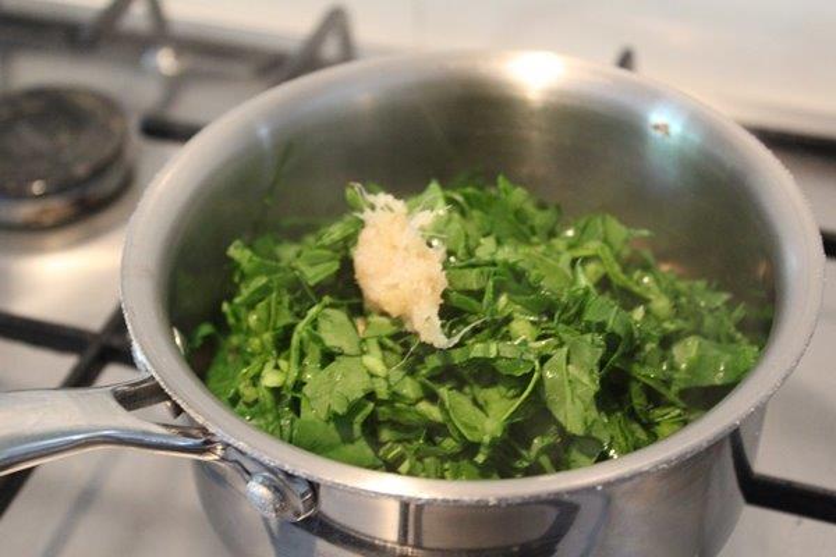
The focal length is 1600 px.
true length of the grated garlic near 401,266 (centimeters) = 4.1
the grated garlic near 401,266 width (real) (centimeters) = 2.3
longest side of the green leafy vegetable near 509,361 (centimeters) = 14.2
